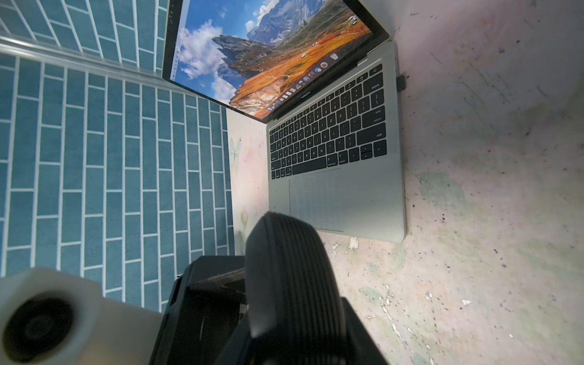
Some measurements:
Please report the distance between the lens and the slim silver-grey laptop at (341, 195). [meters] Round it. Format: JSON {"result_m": 0.29}
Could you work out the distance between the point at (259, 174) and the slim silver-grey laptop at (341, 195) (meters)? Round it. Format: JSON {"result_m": 0.29}
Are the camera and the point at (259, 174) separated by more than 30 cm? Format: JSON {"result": true}
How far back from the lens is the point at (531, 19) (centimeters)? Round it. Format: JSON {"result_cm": 15}
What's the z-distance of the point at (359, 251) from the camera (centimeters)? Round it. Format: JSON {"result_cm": 28}
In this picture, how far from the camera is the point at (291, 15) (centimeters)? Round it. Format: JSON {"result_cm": 22}
